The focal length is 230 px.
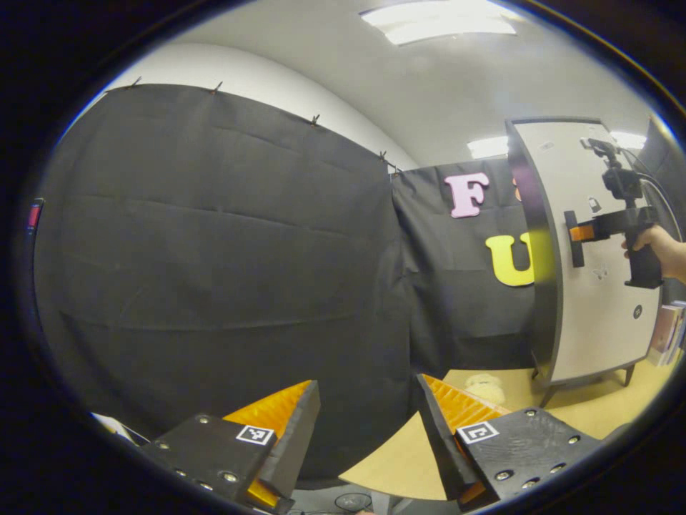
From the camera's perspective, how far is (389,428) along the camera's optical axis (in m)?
0.897

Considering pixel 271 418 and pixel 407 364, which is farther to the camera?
pixel 407 364

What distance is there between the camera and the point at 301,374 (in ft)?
2.355

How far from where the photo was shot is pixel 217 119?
2.173ft

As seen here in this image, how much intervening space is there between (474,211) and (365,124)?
174.6cm

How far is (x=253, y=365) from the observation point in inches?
24.23

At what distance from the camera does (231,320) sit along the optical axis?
2.024ft

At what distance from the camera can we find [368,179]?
127.0 cm

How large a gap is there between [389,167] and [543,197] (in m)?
1.373

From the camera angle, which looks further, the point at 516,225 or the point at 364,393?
the point at 516,225

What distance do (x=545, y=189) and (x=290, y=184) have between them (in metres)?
0.892

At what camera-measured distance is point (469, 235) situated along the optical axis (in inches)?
45.77

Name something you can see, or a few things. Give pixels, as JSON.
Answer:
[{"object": "light wooden counter", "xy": [403, 465]}, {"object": "handle", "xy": [576, 258]}]

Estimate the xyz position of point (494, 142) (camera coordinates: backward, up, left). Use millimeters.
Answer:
(-2091, 1687, -1900)

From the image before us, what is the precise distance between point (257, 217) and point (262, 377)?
0.618m

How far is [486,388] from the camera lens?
476 millimetres

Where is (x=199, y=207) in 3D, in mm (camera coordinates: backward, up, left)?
(-608, 178, 460)
